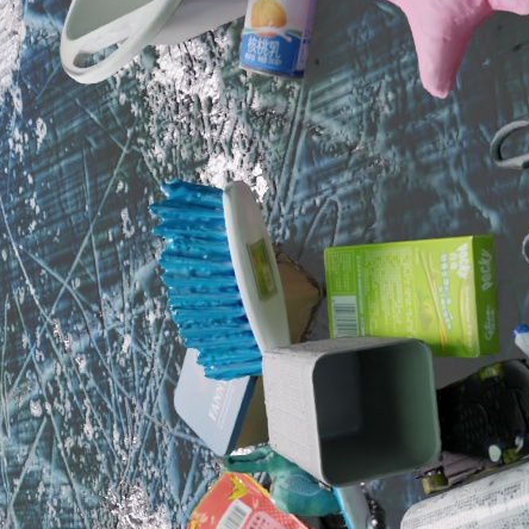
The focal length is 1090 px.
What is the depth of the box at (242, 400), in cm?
92.6
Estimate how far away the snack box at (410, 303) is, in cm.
80.7
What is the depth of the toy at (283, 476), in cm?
89.3
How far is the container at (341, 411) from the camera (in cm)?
76.9
